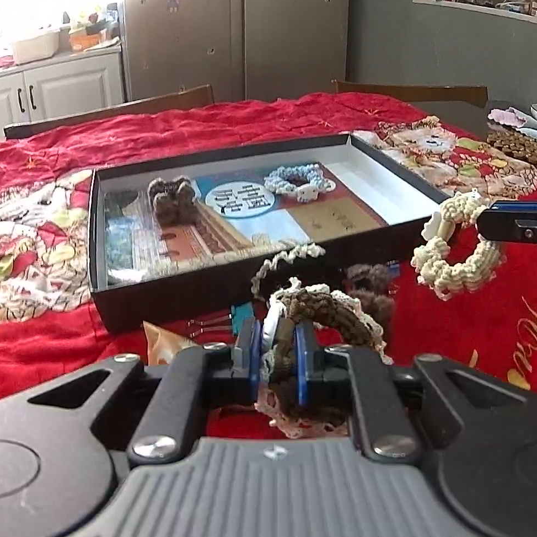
**Now find how far the fuzzy brown scrunchie seen at (171, 198) is from the bead mat seen at (524, 146). [centimeters]**
It's about 64.1 centimeters.

**Tell me how wide the fuzzy brown scrunchie seen at (171, 198) is. [centimeters]**
Roughly 4.3 centimeters.

**depth from camera for the bead mat seen at (524, 146)
[centimeters]**
Roughly 65.8 centimeters.

**What's the z-distance of the fuzzy brown scrunchie seen at (171, 198) from the camera (centimeters)?**
About 37.2 centimeters from the camera.

